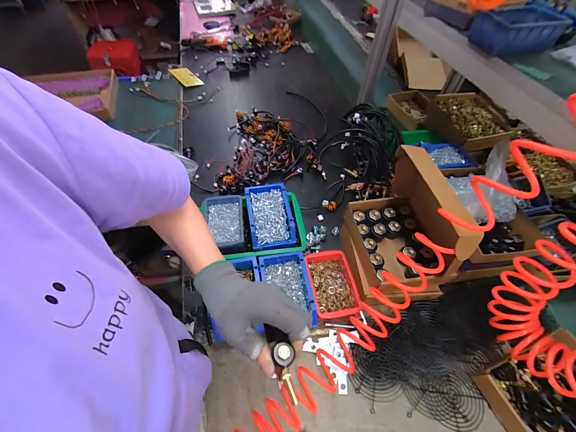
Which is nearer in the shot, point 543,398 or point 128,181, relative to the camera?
point 128,181

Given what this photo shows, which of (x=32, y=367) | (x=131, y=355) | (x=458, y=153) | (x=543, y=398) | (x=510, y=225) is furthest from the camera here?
(x=458, y=153)

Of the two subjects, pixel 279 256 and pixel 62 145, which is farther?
pixel 279 256

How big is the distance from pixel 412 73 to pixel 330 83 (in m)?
0.442

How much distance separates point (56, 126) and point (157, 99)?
1.003m

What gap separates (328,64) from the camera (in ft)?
4.337

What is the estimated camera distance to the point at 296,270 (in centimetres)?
60.3

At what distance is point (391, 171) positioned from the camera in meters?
0.812

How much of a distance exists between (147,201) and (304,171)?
0.610m

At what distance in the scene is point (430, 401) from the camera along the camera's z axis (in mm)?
506

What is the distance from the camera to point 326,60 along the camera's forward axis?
4.405 ft

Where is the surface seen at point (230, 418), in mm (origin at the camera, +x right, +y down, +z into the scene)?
(-104, 366, 480)

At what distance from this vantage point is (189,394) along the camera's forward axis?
15.80 inches

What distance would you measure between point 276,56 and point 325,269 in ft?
3.826

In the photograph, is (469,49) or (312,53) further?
(312,53)

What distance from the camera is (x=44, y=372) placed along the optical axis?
171mm

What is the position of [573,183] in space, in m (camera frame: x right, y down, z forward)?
(0.846, -0.096, 0.785)

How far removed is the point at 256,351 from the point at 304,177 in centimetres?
62.5

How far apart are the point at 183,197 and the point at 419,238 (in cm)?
38.0

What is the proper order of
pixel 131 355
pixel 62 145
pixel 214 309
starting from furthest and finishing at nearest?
1. pixel 214 309
2. pixel 131 355
3. pixel 62 145

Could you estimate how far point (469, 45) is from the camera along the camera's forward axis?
53.7 cm

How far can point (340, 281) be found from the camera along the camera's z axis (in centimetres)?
61.0

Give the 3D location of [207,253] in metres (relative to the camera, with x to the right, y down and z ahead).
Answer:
(-0.102, 0.048, 0.338)
